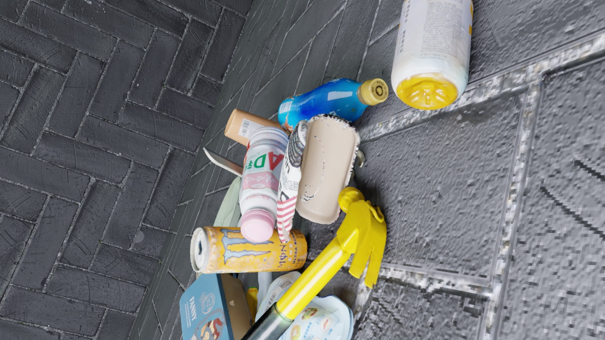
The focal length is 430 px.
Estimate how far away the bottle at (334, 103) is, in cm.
61.3
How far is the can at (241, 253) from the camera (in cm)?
56.6
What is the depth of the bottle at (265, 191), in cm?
59.6
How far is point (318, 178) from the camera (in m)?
0.453
